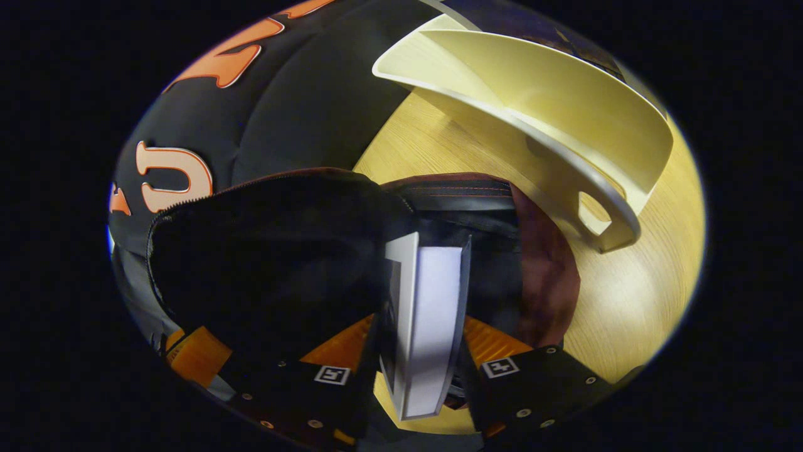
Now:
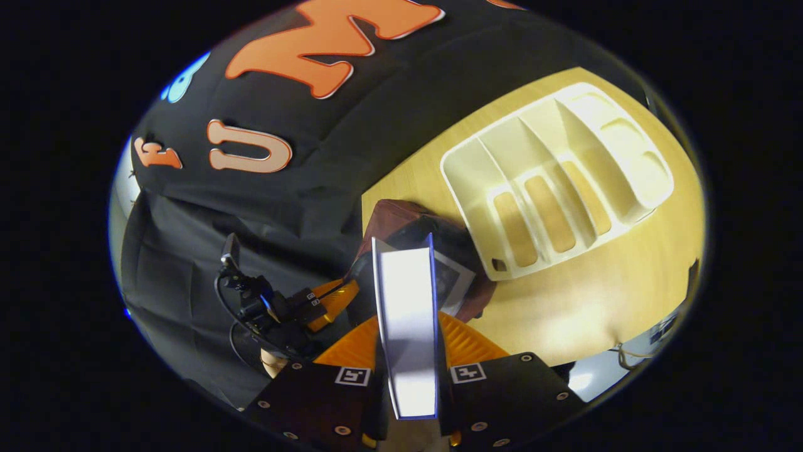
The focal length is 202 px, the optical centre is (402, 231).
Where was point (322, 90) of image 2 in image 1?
[227, 78]
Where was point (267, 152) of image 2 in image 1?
[186, 178]
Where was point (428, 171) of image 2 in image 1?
[387, 156]
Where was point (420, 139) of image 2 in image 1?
[365, 119]
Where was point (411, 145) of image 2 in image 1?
[356, 131]
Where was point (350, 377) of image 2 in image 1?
on the gripper
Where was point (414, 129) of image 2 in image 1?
[352, 104]
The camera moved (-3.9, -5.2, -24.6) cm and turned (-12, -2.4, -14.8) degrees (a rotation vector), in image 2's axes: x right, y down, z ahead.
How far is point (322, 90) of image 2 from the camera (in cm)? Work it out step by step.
In image 1: (227, 78)
Lens distortion: too large to triangulate
Estimated depth ~ 31.4 cm
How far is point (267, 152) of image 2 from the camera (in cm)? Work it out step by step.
In image 1: (186, 178)
Lens distortion: too large to triangulate
Estimated depth ~ 44.3 cm
